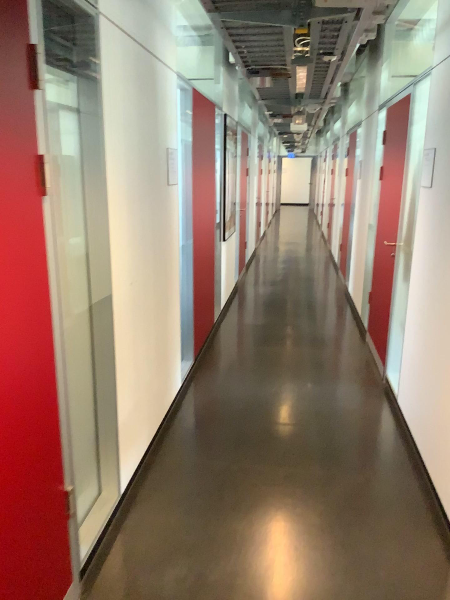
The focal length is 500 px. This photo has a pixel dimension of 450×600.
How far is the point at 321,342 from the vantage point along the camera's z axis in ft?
15.3

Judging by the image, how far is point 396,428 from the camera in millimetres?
3115

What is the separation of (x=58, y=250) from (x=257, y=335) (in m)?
3.39

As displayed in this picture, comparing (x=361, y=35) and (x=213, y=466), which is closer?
(x=213, y=466)

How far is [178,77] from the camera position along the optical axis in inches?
127

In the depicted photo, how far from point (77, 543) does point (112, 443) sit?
1.66 ft

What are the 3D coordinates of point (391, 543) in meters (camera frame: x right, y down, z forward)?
(0.73, 1.09, 2.17)

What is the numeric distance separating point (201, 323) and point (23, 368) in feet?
9.48

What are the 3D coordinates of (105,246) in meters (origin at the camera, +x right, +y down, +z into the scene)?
(-0.50, -0.20, 2.09)

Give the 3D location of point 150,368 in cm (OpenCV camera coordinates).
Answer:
(-41, 41, 274)

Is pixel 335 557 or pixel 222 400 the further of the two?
pixel 222 400

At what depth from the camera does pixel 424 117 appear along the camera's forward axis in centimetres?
324

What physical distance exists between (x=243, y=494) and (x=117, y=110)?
1887 mm

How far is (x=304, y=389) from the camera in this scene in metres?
3.69

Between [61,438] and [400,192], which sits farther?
[400,192]

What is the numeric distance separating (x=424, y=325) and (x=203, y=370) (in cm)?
179

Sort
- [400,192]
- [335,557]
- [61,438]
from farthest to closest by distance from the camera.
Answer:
[400,192] → [335,557] → [61,438]

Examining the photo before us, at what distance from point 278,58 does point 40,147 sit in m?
2.36

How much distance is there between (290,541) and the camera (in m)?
2.18

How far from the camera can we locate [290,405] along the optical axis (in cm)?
343

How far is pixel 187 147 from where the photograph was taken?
3.50 metres

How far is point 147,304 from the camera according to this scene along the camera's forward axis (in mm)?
2645

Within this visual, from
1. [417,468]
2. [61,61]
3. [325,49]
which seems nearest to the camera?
[61,61]
